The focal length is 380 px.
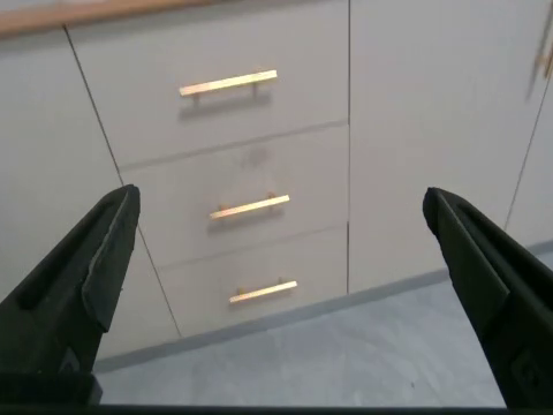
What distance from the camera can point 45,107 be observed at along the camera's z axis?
532 millimetres

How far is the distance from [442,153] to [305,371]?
58.4 centimetres

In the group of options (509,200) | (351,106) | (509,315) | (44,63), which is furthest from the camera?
(509,200)

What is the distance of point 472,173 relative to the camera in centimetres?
87.6

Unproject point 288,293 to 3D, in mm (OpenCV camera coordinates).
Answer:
(28, 208, 914)

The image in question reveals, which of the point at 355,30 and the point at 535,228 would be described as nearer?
the point at 355,30

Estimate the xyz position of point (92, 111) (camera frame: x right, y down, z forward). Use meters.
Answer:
(-0.279, -0.146, 0.555)

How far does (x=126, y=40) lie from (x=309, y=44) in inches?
11.07

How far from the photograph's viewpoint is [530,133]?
2.828 feet

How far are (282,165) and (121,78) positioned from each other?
12.42 inches

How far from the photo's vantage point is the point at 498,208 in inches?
38.15

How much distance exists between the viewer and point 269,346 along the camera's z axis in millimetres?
934

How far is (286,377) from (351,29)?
0.748 m

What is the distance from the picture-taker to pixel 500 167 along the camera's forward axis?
0.894 metres

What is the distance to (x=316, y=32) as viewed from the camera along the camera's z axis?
60.2 cm

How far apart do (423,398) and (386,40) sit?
0.759 metres

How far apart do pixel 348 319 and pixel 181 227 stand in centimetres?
52.0

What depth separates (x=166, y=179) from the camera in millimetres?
656

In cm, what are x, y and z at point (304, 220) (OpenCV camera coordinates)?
(5.9, 2.8, 80.4)

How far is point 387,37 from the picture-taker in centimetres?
64.3

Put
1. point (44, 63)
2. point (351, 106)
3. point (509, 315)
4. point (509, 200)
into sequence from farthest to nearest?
point (509, 200), point (351, 106), point (44, 63), point (509, 315)

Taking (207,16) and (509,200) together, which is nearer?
(207,16)
